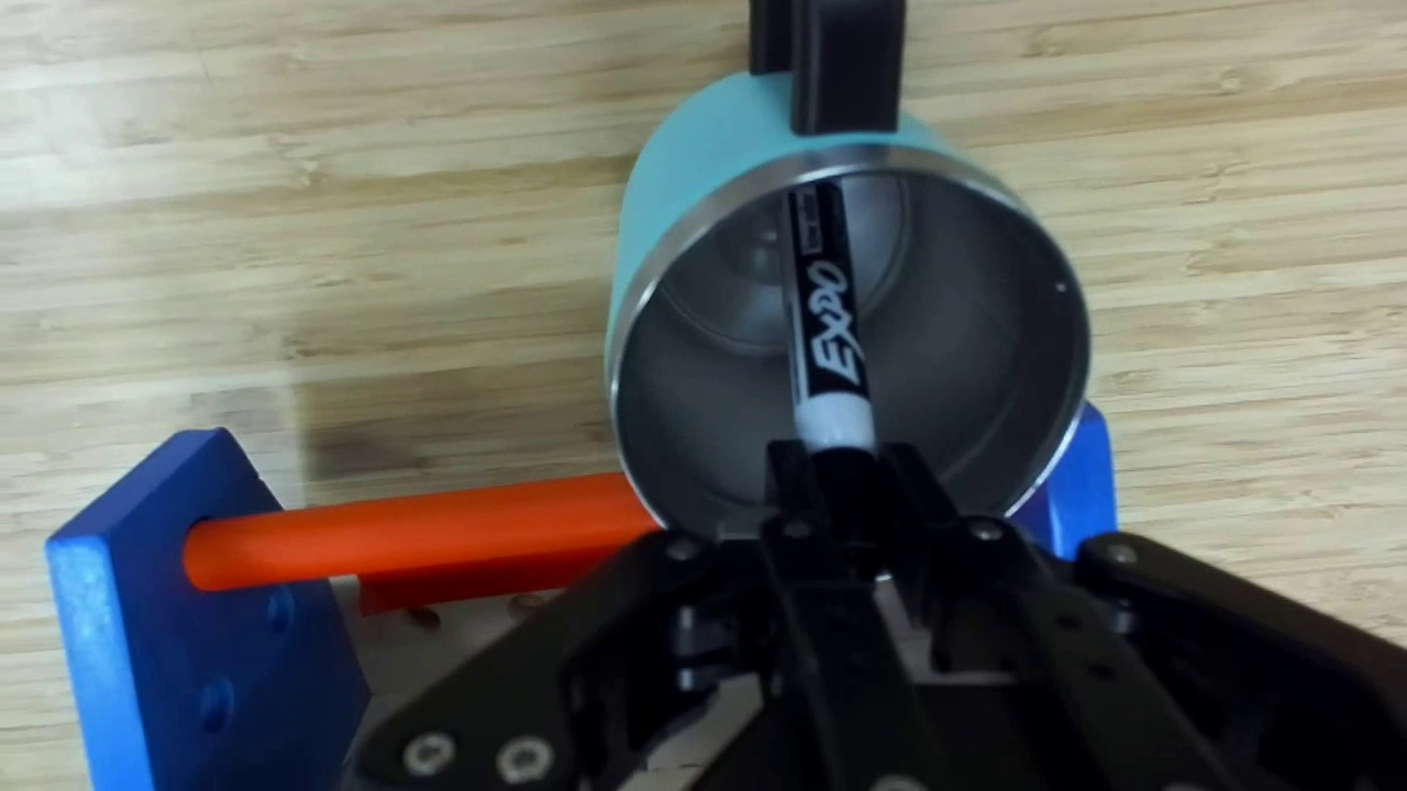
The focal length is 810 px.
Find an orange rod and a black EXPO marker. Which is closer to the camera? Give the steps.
Orange rod: at (524, 523), depth ≈ 21.2 cm
Black EXPO marker: at (832, 408), depth ≈ 16.5 cm
Depths: 16.5 < 21.2
Closer to the camera: black EXPO marker
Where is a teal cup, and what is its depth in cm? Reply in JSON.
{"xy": [974, 320], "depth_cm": 19.9}
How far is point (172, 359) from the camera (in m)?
0.265
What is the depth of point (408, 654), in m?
0.302
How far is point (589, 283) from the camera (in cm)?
25.6
